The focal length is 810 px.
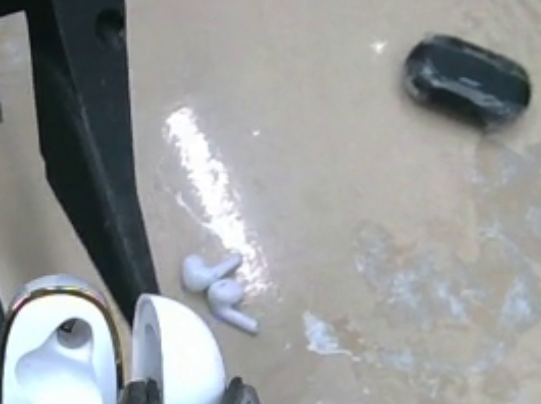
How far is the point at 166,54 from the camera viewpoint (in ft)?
1.469

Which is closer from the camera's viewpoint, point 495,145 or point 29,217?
point 29,217

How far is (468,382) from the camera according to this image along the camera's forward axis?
1.290ft

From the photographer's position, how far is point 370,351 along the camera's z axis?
0.395 metres

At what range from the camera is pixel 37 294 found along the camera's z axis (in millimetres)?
143

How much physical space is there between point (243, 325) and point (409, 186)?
0.115 meters

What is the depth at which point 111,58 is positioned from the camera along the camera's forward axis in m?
0.189

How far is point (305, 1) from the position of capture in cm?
46.7

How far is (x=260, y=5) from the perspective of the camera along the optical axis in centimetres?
46.4

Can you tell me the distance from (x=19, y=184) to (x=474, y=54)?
245 mm

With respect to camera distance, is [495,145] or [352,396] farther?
[495,145]

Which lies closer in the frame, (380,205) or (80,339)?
(80,339)

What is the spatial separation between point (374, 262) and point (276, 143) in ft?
0.266

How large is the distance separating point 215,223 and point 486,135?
6.01 inches

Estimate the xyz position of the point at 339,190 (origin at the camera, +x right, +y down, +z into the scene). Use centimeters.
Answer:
(3.5, -0.5, 42.6)

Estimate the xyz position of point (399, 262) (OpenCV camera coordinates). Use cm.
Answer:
(6.5, 3.1, 41.4)

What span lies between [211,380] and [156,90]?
0.323 meters

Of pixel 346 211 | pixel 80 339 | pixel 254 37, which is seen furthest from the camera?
pixel 254 37

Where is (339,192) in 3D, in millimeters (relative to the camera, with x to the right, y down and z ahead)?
(35, -4, 426)

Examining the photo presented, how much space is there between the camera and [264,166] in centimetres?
42.8

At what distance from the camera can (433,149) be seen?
439 millimetres

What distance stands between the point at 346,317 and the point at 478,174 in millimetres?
106

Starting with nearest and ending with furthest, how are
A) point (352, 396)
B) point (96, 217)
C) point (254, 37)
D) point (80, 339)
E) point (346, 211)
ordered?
point (80, 339) → point (96, 217) → point (352, 396) → point (346, 211) → point (254, 37)
